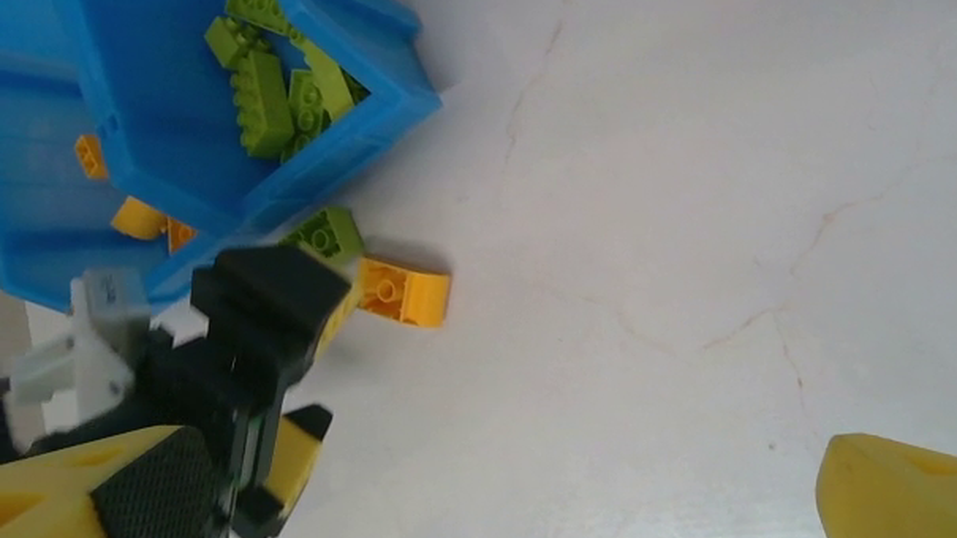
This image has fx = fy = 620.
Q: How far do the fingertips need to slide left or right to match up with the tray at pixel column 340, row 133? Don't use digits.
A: Left by four inches.
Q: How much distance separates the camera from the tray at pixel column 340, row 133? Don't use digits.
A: Thirteen inches.
